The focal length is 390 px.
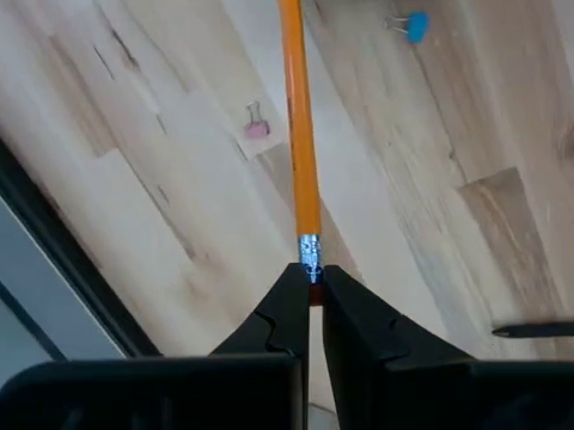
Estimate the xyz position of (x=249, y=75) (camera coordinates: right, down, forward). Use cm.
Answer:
(-2.6, -9.7, 27.1)

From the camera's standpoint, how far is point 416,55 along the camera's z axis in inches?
9.76

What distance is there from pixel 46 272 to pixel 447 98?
1674mm

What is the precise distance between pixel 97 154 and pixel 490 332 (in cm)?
35.7

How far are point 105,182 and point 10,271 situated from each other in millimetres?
1579

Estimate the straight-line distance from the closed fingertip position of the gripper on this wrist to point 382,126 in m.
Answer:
0.188

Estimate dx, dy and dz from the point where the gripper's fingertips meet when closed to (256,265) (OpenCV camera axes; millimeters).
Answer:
(-36, 24, 224)

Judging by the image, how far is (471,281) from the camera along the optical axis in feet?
0.997

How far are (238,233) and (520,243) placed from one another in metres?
0.217

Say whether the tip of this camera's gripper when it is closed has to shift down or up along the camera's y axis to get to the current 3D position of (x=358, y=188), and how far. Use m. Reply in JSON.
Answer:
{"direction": "up", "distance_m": 0.040}

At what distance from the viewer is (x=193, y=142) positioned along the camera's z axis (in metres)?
0.298

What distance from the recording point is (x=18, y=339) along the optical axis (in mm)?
1709

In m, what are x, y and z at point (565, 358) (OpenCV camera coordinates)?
(0.230, 0.119, 0.317)

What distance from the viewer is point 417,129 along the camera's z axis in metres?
0.266

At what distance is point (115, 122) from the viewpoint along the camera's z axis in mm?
302

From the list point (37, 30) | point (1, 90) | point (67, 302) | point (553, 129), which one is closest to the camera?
point (553, 129)

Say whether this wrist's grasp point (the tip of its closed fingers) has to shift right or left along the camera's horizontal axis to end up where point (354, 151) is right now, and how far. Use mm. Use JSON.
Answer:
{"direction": "right", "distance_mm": 39}

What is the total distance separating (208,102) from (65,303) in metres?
1.604

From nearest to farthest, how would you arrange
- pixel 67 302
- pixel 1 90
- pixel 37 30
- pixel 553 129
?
pixel 553 129, pixel 37 30, pixel 1 90, pixel 67 302

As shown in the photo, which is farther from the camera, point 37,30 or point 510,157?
point 37,30

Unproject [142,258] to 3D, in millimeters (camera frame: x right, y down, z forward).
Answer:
(-131, 40, 351)

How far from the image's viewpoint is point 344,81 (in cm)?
26.2

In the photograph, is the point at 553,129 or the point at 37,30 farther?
the point at 37,30

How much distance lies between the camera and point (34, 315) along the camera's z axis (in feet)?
5.344

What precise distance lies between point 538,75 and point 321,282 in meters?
0.232

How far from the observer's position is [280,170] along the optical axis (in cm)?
29.5
